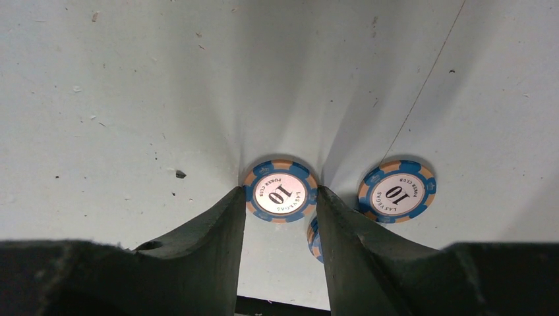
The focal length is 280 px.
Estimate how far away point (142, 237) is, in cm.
17.1
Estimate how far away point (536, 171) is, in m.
0.142
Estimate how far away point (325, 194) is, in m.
0.128
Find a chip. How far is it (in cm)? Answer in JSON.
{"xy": [399, 185], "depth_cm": 14.6}
